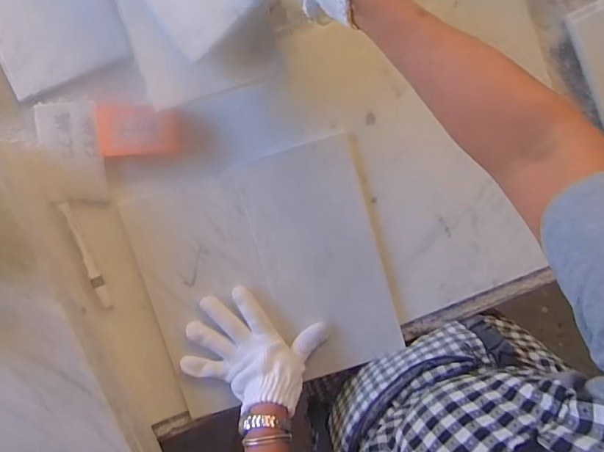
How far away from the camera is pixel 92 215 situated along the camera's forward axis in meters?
0.60

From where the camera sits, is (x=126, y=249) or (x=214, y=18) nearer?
(x=214, y=18)

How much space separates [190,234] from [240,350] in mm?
163

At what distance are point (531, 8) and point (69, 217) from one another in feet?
2.14

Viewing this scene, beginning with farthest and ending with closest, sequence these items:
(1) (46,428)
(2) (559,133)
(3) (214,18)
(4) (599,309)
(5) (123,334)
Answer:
(5) (123,334), (1) (46,428), (3) (214,18), (2) (559,133), (4) (599,309)

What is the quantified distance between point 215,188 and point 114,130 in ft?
0.45

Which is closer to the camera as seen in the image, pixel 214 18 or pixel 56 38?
pixel 214 18

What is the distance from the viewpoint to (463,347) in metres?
0.56

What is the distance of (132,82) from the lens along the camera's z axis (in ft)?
1.90

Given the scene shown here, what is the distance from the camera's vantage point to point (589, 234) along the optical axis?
0.30 meters

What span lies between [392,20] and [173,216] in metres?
0.35

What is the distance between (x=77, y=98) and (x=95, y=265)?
0.690 ft

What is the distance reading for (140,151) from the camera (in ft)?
1.89

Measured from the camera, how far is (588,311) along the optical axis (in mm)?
288

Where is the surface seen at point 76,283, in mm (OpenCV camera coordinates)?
(-280, 71, 585)

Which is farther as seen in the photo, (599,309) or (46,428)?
(46,428)

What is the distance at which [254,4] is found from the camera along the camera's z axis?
46.1 cm

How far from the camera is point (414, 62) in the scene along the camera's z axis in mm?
416

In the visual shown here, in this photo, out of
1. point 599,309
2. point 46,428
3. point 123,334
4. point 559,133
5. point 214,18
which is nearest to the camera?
point 599,309

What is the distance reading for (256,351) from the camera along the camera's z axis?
1.994 feet

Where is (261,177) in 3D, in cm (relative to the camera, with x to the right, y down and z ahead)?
(-5.2, -6.1, 60.1)

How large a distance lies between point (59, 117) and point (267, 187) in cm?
27.0

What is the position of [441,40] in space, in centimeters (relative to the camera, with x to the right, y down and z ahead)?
(11.8, -15.7, 40.0)
